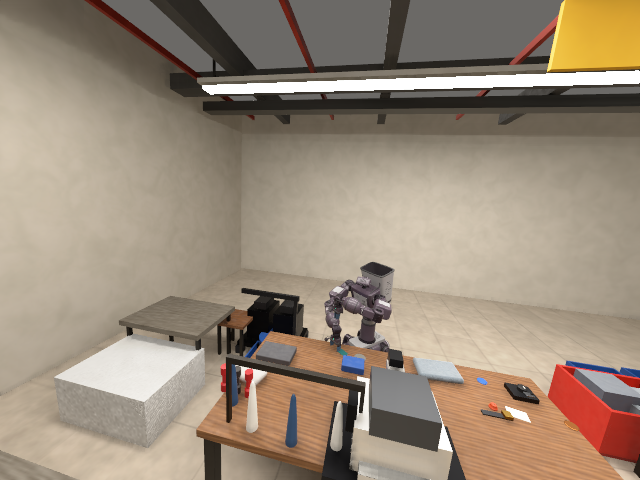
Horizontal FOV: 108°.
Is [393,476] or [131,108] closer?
[393,476]

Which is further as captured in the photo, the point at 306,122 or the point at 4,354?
the point at 306,122

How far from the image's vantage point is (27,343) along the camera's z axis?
2.453 meters

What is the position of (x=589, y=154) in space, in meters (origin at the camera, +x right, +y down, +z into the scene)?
(5.507, -1.747, 4.717)

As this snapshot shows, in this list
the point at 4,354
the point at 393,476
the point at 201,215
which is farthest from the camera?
the point at 201,215

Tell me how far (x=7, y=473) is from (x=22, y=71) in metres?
3.280

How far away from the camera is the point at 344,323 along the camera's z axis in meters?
4.074

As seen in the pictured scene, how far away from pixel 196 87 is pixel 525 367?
6.385 meters

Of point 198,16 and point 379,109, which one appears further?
point 379,109

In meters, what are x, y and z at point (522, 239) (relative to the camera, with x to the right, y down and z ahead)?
(4.560, -0.011, 5.198)

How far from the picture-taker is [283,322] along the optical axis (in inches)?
121.66

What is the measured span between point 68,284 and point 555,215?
27.788ft

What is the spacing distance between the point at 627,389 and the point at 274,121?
7117 mm

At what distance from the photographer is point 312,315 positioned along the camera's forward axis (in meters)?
4.281

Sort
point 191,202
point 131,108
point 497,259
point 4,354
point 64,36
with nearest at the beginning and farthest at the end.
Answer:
point 4,354
point 64,36
point 131,108
point 191,202
point 497,259

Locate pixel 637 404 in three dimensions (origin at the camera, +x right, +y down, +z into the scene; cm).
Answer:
(297.3, 154.0, 216.1)

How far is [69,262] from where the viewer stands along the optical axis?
2738 millimetres

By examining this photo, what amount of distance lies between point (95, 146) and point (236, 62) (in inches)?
84.34

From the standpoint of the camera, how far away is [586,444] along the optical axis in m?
1.389

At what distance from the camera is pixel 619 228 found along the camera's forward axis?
4.810m

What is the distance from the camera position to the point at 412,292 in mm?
5725

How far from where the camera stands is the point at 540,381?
2.975m

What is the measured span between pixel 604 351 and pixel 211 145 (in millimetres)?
8002
